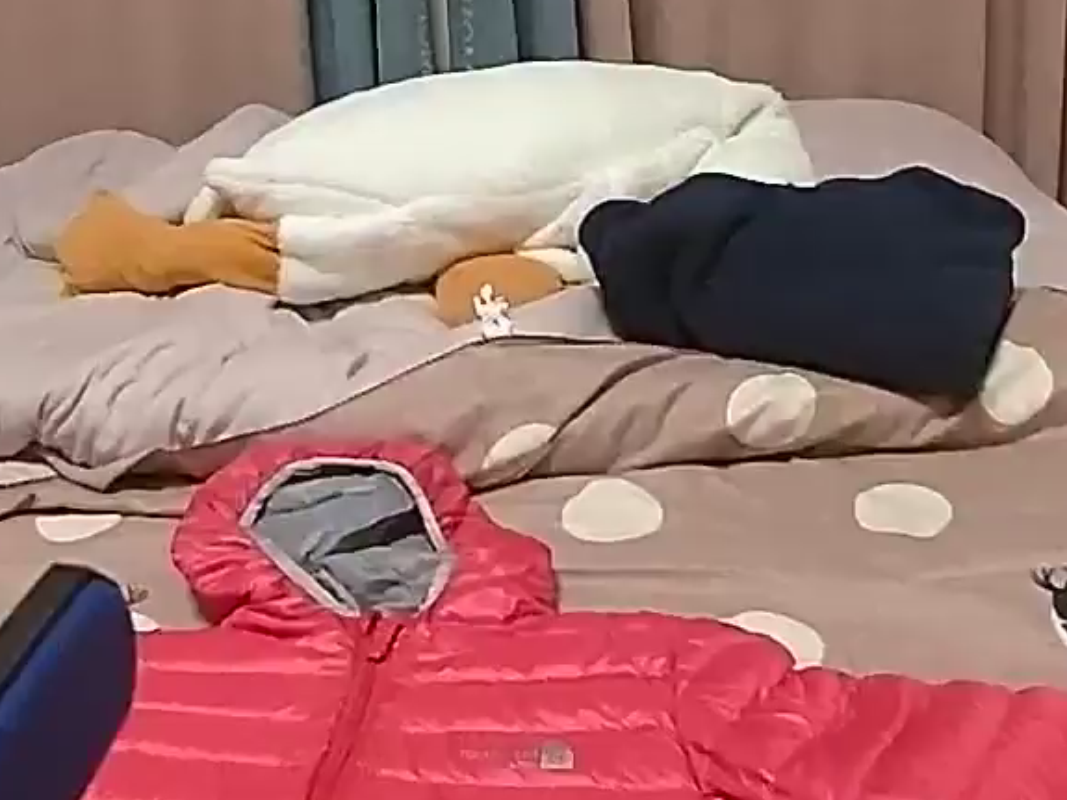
what is distance of the white plush toy near x=494, y=173 to the camera
Answer in inches. If something is missing from the image, reply "NOT_FOUND".
The white plush toy near x=494, y=173 sits 39.0in from the camera.
Give a pixel on the navy garment, and its distance along the optical axis in inches. If something is missing from the image, reply "NOT_FOUND".
x=809, y=275, 33.3in
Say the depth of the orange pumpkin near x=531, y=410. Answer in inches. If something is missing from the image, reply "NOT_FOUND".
NOT_FOUND
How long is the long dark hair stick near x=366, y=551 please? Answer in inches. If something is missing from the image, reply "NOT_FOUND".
NOT_FOUND
